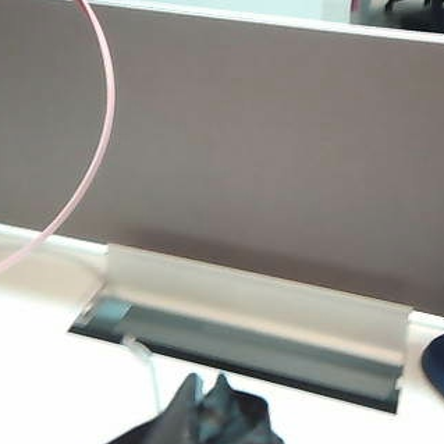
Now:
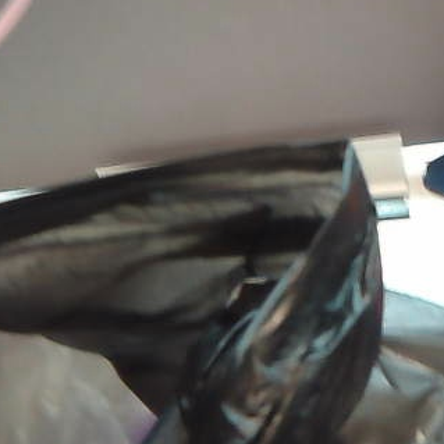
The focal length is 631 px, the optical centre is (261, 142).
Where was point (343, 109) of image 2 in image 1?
[360, 259]
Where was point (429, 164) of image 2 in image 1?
[432, 342]
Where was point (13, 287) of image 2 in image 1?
out of view
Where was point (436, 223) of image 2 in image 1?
[421, 430]
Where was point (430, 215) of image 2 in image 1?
[418, 418]
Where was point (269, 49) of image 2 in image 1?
[303, 187]
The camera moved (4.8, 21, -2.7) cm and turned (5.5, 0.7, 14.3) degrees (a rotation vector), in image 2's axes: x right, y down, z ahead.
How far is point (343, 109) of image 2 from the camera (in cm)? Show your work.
Same point in image 1: (360, 259)
Lens distortion: small
Without the rotation = (360, 259) rotated by (-5.5, -0.7, -14.3) degrees = (388, 294)
Shift in y = 294 - 109 = 185 px
Pixels from centre = 294 - 142 = 152 px
Depth = (focal length * move down - pixels from centre * move ahead) / shift = (631 * 21 - 152 * (-2.7)) / 185 = (13251 - (-410.4)) / 185 = 13661.4 / 185 = 73.8 cm
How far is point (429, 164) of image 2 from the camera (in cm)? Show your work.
Same point in image 1: (432, 342)
Lens distortion: small
Without the rotation = (432, 342) rotated by (-5.5, -0.7, -14.3) degrees = (482, 360)
Shift in y = 360 - 164 = 196 px
Pixels from centre = 360 - 142 = 218 px
Depth = (focal length * move down - pixels from centre * move ahead) / shift = (631 * 21 - 218 * (-2.7)) / 196 = (13251 - (-588.6)) / 196 = 13839.6 / 196 = 70.6 cm
